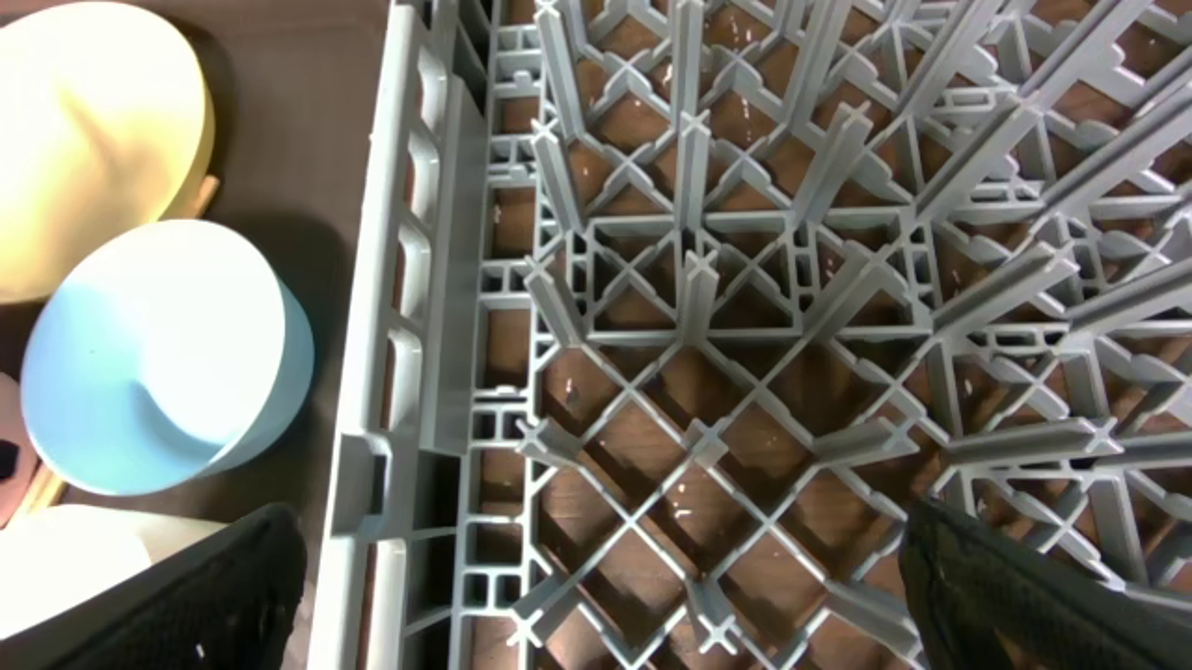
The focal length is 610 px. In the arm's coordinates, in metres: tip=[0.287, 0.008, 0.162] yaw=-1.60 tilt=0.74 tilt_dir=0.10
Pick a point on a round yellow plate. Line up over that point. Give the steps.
Round yellow plate: pixel (105, 110)
Spot straight below the gripper: (637, 535)
Offset right in the picture ≈ -0.309 m
Offset up in the picture ≈ 0.233 m
Picture right, in the arm's axes = (cos(yaw), sin(yaw)) = (cos(-1.60), sin(-1.60)) = (-0.029, -1.000)
Picture up, in the arm's axes = (-sin(yaw), cos(yaw)) = (1.000, -0.029)
Move = offset right · picture right + offset up · picture up = -0.309 · (-0.029, -1.000) + 0.233 · (1.000, -0.029) = (0.242, 0.302) m
Target = tip + move = (0.287, 0.008) + (0.242, 0.302) = (0.529, 0.310) m
Length of the move = √(0.242² + 0.302²) = 0.387 m
Already lined up (within 0.02 m)? 0.387 ≥ 0.02, so no
